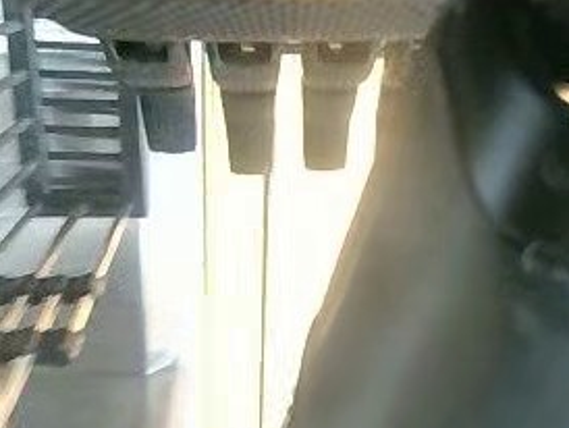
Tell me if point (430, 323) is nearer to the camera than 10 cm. yes
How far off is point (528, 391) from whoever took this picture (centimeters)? The depth is 5.5 cm.
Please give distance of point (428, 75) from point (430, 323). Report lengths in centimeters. That's roughly 2.2 cm.
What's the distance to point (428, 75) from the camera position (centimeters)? The camera is 5.5 cm from point (428, 75).
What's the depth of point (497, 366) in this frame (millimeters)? I'd say 54 mm.
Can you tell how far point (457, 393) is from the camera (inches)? About 2.3 in.
